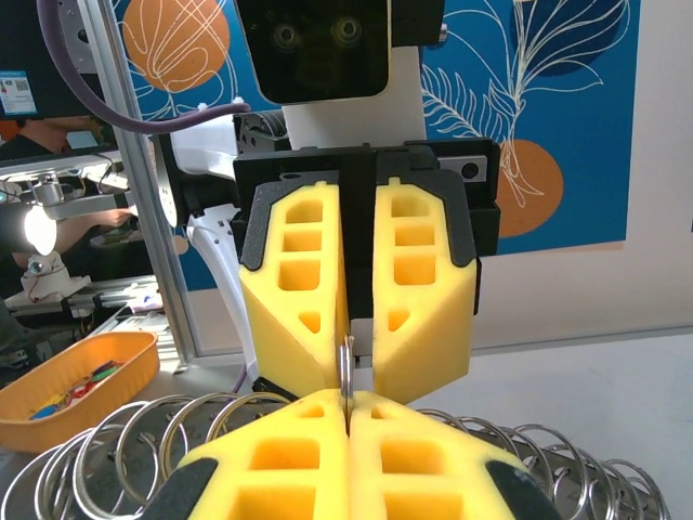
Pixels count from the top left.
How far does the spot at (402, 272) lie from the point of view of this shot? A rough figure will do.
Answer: About 4 inches from the camera.
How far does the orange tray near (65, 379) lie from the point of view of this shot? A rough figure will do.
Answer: About 28 inches from the camera.
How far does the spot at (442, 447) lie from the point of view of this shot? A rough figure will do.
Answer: About 3 inches from the camera.
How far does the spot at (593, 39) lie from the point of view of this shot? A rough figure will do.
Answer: About 25 inches from the camera.
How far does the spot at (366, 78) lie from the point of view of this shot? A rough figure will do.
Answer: About 5 inches from the camera.
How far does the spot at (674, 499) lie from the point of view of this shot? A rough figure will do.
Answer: About 16 inches from the camera.
